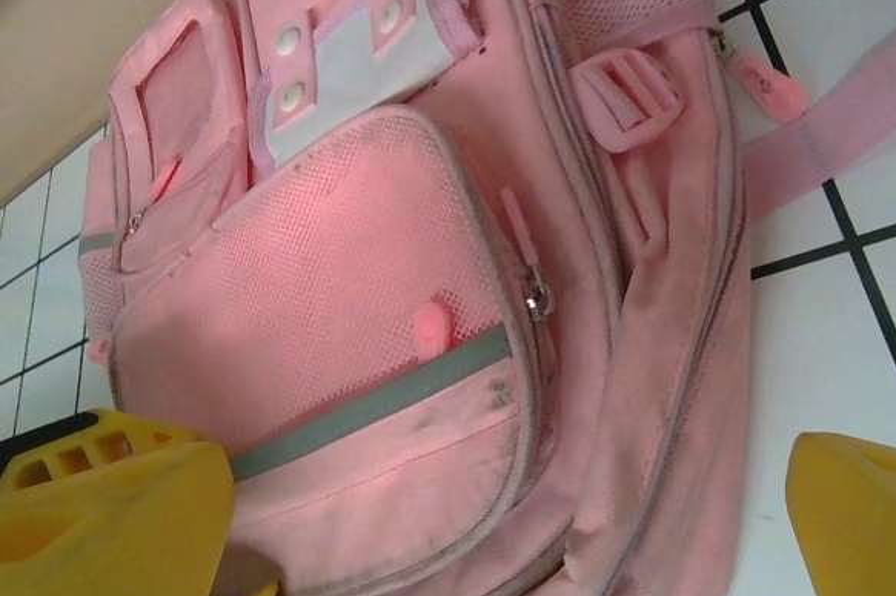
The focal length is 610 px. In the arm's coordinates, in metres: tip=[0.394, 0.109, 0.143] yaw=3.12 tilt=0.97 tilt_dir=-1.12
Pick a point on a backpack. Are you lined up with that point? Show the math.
Backpack: pixel (354, 288)
Where the gripper would land if it went straight down: (696, 470)
Error right in the picture ≈ -0.104 m
Error up in the picture ≈ 0.064 m
Picture right, in the arm's axes = (cos(yaw), sin(yaw)) = (cos(3.12), sin(3.12)) = (-1.000, 0.022)
Picture up, in the arm's axes = (-sin(yaw), cos(yaw)) = (-0.022, -1.000)
Move = error right × picture right + error up × picture up = -0.104 × (-1.000, 0.022) + 0.064 × (-0.022, -1.000) = (0.103, -0.066) m
Goal = tip + move = (0.394, 0.109) + (0.103, -0.066) = (0.497, 0.043) m
Distance to move = √(0.103² + (-0.066)²) = 0.122 m
Lined up (within 0.02 m)? 0.122 ≥ 0.02, so no
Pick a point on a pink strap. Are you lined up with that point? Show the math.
Pink strap: pixel (861, 119)
Where the gripper would land if it went straight down: (696, 470)
Error right in the picture ≈ 0.060 m
Error up in the picture ≈ 0.107 m
Picture right, in the arm's axes = (cos(yaw), sin(yaw)) = (cos(3.12), sin(3.12)) = (-1.000, 0.022)
Picture up, in the arm's axes = (-sin(yaw), cos(yaw)) = (-0.022, -1.000)
Move = error right × picture right + error up × picture up = 0.060 × (-1.000, 0.022) + 0.107 × (-0.022, -1.000) = (-0.062, -0.106) m
Goal = tip + move = (0.394, 0.109) + (-0.062, -0.106) = (0.332, 0.003) m
Distance to move = √((-0.062)² + (-0.106)²) = 0.123 m
Lined up (within 0.02 m)? 0.123 ≥ 0.02, so no
